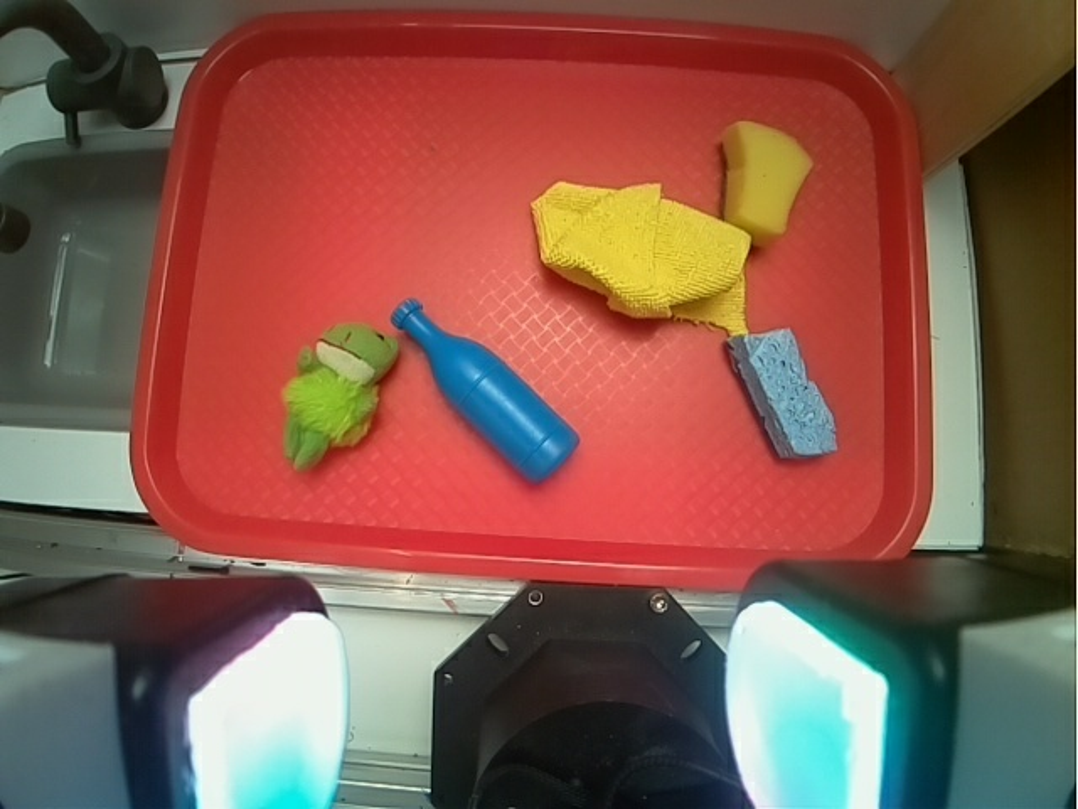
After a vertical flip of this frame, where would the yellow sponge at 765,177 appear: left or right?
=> Right
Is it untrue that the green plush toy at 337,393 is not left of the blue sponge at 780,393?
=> Yes
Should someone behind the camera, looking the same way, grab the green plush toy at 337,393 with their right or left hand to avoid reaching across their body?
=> Left
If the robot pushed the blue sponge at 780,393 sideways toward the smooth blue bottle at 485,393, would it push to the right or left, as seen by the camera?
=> Left
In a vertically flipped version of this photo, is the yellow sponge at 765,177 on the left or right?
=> Right
